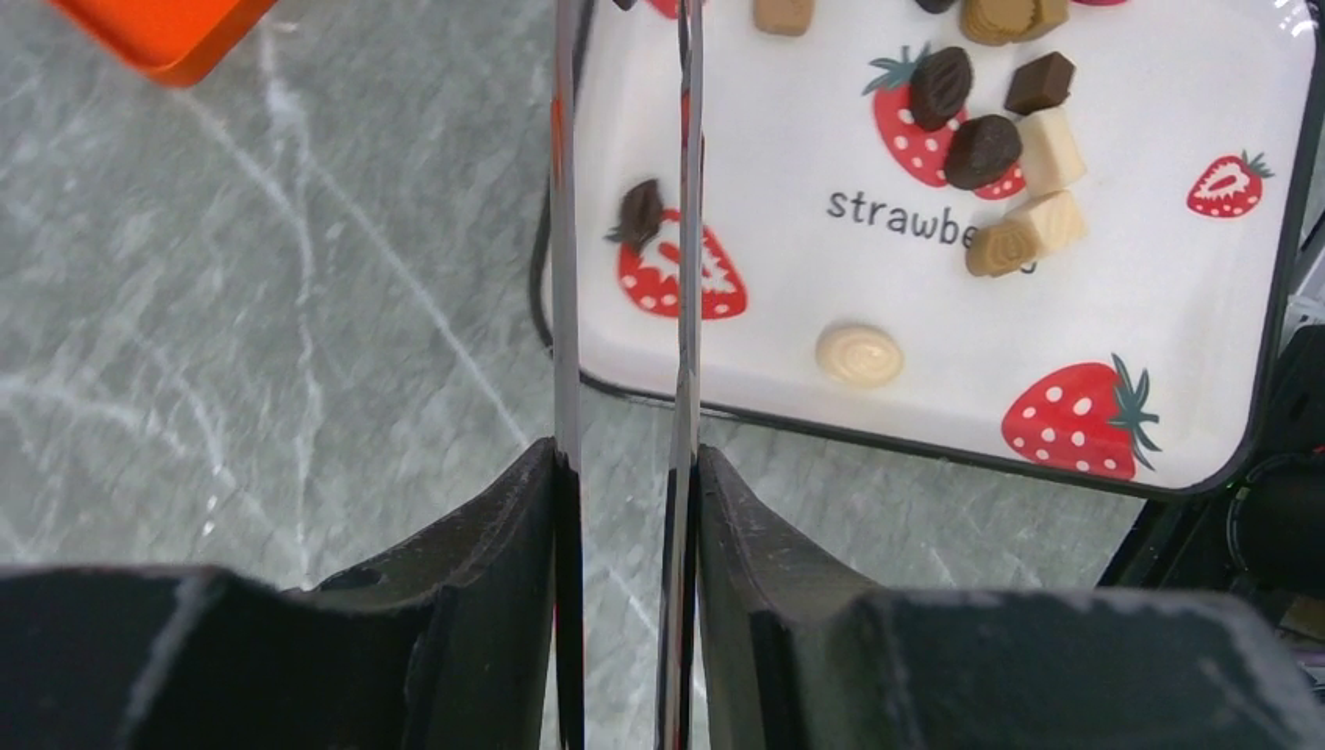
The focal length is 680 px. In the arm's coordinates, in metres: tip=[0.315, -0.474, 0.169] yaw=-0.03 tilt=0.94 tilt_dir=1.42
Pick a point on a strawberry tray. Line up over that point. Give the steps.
Strawberry tray: pixel (1088, 360)
Spot straight below the gripper: (594, 433)
Error right in the picture ≈ 0.237 m
Error up in the picture ≈ 0.035 m
Picture right, in the arm's axes = (cos(yaw), sin(yaw)) = (cos(-0.03), sin(-0.03)) = (1.000, -0.030)
Picture up, in the arm's axes = (-sin(yaw), cos(yaw)) = (0.030, 1.000)
Move = error right × picture right + error up × picture up = 0.237 × (1.000, -0.030) + 0.035 × (0.030, 1.000) = (0.238, 0.028) m
Target = tip + move = (0.315, -0.474) + (0.238, 0.028) = (0.553, -0.446) m
Distance to move = √(0.238² + 0.028²) = 0.240 m
Already lined up (within 0.02 m)? 0.240 ≥ 0.02, so no
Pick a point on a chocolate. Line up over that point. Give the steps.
Chocolate: pixel (982, 152)
Spot straight below the gripper: (594, 433)
Error right in the picture ≈ 0.168 m
Error up in the picture ≈ 0.125 m
Picture right, in the arm's axes = (cos(yaw), sin(yaw)) = (cos(-0.03), sin(-0.03)) = (1.000, -0.030)
Picture up, in the arm's axes = (-sin(yaw), cos(yaw)) = (0.030, 1.000)
Move = error right × picture right + error up × picture up = 0.168 × (1.000, -0.030) + 0.125 × (0.030, 1.000) = (0.172, 0.120) m
Target = tip + move = (0.315, -0.474) + (0.172, 0.120) = (0.487, -0.354) m
Distance to move = √(0.172² + 0.120²) = 0.210 m
Already lined up (within 0.02 m)? 0.210 ≥ 0.02, so no
